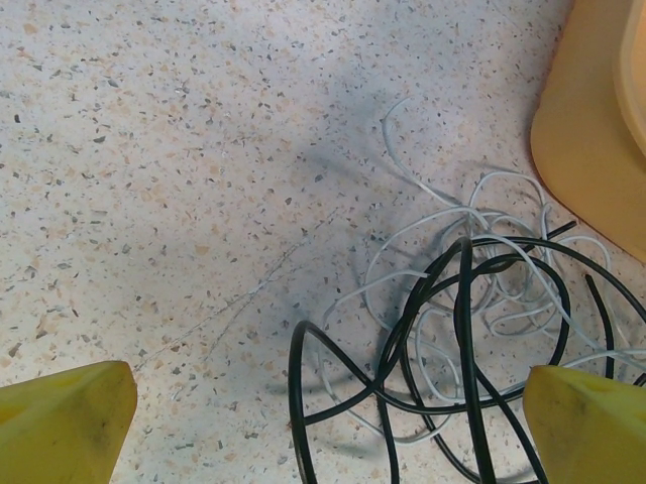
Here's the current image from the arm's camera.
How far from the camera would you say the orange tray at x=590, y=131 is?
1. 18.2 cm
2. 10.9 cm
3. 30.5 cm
1.
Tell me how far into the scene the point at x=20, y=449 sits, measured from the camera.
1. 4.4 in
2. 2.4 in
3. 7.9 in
2.
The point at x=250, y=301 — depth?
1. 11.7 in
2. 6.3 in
2.
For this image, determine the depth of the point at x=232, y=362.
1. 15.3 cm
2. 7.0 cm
1.
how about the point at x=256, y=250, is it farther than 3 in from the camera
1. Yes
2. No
1.
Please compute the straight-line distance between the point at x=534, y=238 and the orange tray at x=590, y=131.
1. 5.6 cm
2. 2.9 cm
1.
